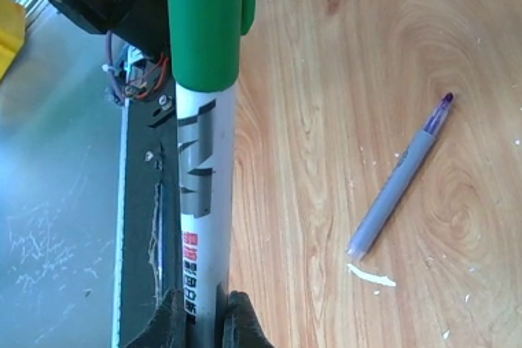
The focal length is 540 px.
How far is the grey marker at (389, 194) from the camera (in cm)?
29.8
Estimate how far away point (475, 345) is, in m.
0.25
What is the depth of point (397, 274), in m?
0.29
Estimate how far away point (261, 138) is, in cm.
40.2
